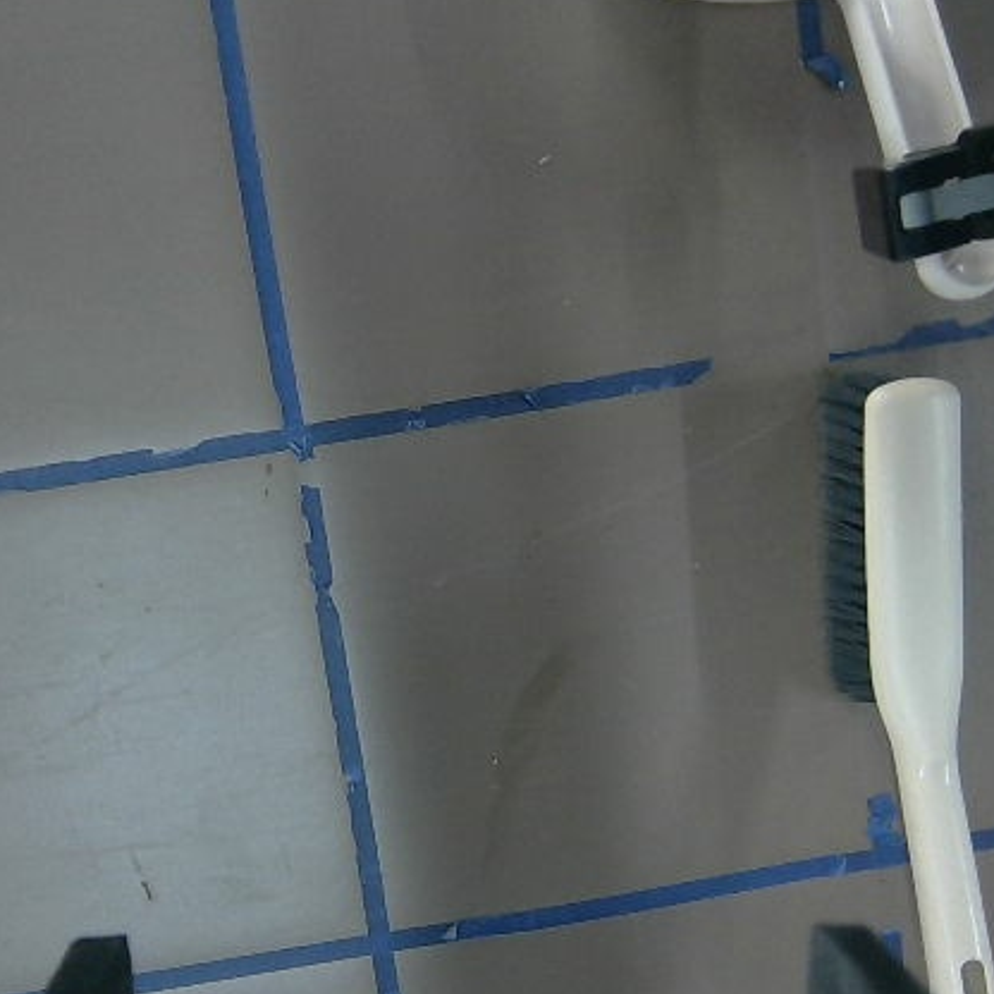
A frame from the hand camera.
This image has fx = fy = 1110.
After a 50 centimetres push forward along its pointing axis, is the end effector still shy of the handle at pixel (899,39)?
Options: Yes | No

No

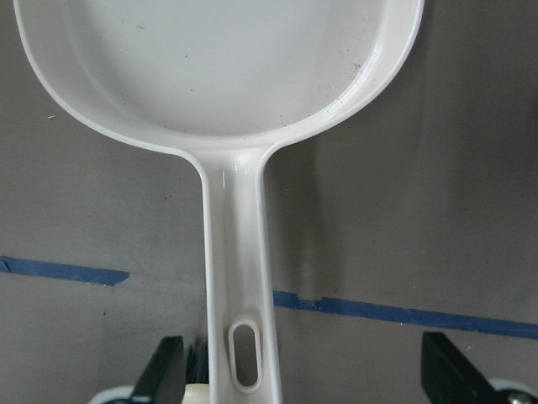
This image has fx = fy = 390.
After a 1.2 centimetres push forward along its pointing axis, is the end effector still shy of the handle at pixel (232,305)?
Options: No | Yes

Yes

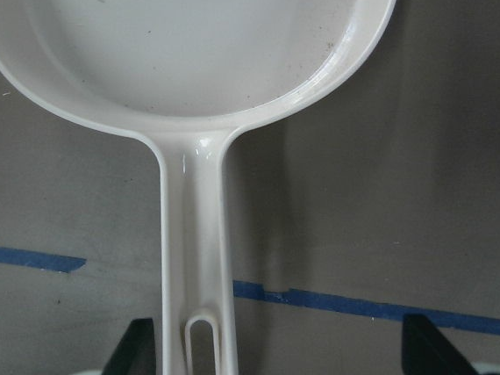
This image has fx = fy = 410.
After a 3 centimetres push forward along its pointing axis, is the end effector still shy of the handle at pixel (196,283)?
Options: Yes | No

No

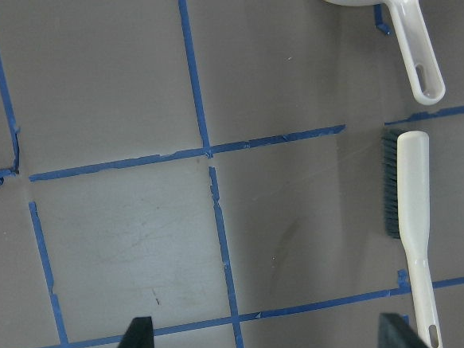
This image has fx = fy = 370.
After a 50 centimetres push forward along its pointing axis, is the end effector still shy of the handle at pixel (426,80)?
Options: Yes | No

No

